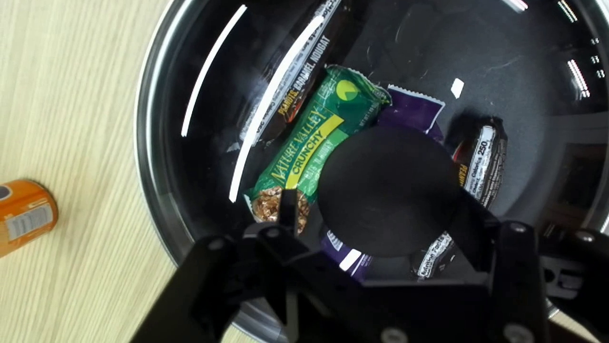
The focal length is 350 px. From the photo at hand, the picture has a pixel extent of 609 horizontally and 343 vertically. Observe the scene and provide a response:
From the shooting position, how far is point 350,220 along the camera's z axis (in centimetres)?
14.4

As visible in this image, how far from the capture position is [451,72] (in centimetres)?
23.3

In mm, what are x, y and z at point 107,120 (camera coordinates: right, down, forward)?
(-167, -39, 290)

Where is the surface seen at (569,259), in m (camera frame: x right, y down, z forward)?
(0.084, 0.029, 0.112)

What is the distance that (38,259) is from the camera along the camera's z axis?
1.132 ft

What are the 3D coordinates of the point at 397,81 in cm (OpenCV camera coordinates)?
(6.2, -5.9, 24.1)

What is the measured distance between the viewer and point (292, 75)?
22.6cm

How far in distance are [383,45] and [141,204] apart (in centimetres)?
24.1

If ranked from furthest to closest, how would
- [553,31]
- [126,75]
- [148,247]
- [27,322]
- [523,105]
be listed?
[27,322] → [148,247] → [126,75] → [523,105] → [553,31]

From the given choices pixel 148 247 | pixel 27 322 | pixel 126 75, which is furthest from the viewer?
pixel 27 322

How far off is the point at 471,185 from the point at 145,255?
28.3 cm

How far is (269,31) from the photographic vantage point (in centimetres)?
23.8

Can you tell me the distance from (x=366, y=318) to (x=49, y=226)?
0.35 metres

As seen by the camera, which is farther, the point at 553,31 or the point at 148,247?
the point at 148,247

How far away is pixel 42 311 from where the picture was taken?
0.36m

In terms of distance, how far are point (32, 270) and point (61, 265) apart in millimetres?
36

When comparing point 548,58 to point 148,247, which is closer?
point 548,58

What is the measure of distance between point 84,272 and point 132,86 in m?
0.20

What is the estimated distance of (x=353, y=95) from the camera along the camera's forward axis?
224 millimetres

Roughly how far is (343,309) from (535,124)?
22.1 cm

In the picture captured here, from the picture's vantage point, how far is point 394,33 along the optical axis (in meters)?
0.23

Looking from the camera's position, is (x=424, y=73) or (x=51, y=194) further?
(x=51, y=194)

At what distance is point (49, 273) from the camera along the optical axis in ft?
1.14
